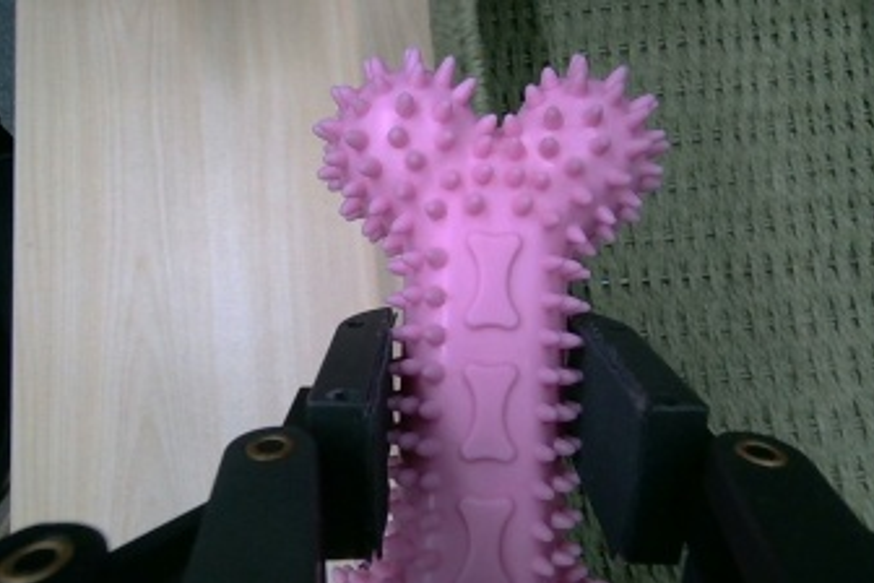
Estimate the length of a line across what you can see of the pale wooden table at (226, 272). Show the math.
Actual size: about 20.0 cm
Edge pixels: (13, 270), (385, 274)
Apparent size = sqrt((385 - 13)^2 + (274 - 270)^2) = 372 px
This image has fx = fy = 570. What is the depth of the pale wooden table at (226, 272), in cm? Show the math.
Distance from the camera = focal length * actual size / apparent size = 570 * 20.0 / 372 = 30.6 cm
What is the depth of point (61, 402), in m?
0.285
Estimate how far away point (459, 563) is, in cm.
7.3
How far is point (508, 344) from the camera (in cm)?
7.6
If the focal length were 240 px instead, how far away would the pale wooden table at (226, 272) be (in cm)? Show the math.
Distance from the camera = focal length * actual size / apparent size = 240 * 20.0 / 372 = 12.9 cm
